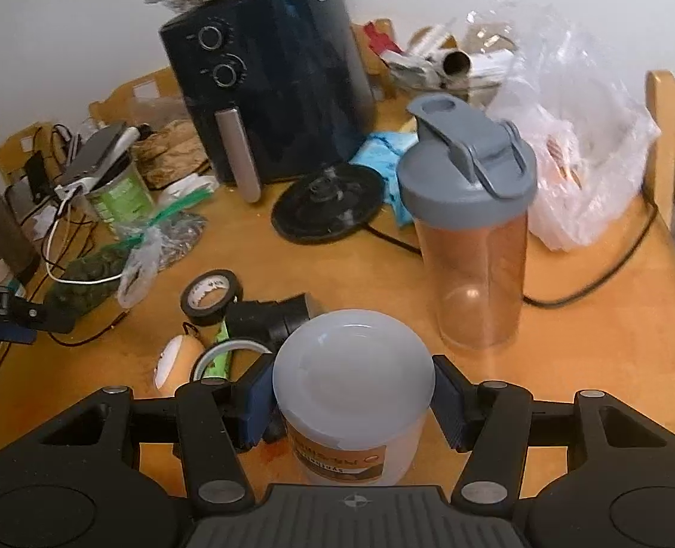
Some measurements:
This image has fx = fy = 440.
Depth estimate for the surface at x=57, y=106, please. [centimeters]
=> 108.7 centimeters
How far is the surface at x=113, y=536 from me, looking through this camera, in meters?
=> 0.045 meters
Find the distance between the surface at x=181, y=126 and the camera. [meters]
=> 0.868 meters
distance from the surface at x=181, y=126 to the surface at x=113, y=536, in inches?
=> 37.0 inches
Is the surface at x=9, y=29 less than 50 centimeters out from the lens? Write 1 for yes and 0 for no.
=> 0
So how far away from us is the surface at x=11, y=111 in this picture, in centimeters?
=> 112.8 centimeters
